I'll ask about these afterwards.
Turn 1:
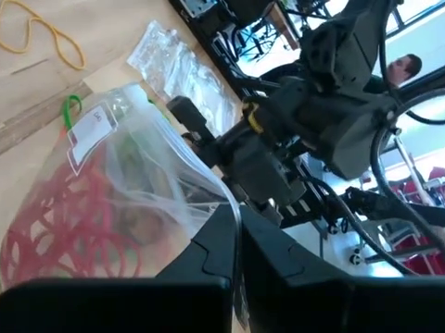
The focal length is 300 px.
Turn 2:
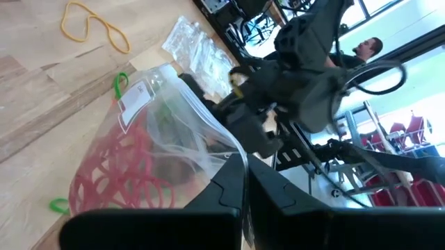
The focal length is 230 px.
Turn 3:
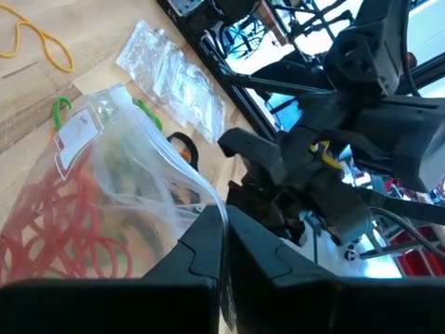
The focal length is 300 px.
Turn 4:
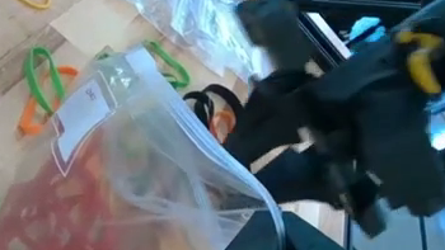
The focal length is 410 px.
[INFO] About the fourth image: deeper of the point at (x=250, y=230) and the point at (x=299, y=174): the point at (x=299, y=174)
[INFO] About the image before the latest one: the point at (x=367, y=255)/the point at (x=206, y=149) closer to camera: the point at (x=206, y=149)
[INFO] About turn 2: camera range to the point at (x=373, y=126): 356.8 cm
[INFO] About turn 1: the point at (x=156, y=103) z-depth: 45.4 cm
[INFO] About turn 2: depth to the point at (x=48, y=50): 27.2 cm
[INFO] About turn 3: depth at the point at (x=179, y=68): 57.7 cm
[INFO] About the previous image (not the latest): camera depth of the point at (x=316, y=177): 27.7 cm
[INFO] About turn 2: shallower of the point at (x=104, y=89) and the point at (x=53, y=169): the point at (x=53, y=169)
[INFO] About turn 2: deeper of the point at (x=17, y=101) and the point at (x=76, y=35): the point at (x=76, y=35)
